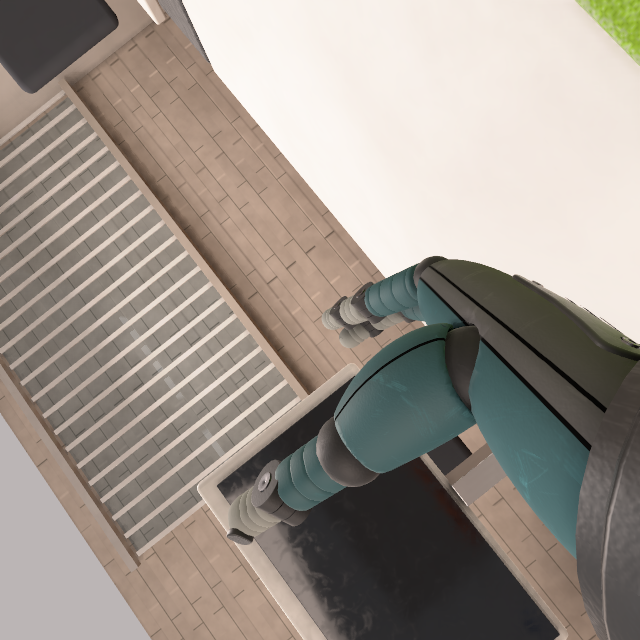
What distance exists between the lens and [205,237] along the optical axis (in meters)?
2.68

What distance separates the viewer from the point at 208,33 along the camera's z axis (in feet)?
2.20

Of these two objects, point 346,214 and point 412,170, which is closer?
point 412,170

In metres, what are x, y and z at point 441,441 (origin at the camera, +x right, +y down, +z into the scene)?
(0.027, 0.027, 0.079)

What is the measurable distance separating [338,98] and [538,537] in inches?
117.85

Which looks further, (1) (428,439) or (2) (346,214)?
(2) (346,214)

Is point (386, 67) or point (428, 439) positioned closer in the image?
point (428, 439)

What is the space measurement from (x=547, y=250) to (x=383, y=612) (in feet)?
2.44

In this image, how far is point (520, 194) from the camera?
0.852 feet

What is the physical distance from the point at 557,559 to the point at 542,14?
124.95 inches

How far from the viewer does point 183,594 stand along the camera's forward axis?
8.205 feet

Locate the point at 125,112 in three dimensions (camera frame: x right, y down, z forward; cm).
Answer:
(-152.0, -162.2, 279.3)

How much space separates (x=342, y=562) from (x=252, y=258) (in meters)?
2.23

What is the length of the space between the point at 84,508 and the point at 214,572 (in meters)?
1.05

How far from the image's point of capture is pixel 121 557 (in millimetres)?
2446

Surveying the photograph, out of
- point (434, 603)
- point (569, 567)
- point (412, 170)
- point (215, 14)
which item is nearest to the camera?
point (412, 170)

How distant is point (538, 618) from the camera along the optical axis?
0.67 meters

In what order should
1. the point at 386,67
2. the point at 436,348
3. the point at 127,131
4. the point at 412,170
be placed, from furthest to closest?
1. the point at 127,131
2. the point at 412,170
3. the point at 386,67
4. the point at 436,348

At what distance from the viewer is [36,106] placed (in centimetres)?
279.0

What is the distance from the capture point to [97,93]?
2.82 metres

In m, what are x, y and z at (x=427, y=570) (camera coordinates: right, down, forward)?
(0.207, 0.482, 0.688)

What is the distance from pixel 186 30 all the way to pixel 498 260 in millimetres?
2254

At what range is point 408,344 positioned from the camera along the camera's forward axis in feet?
0.26
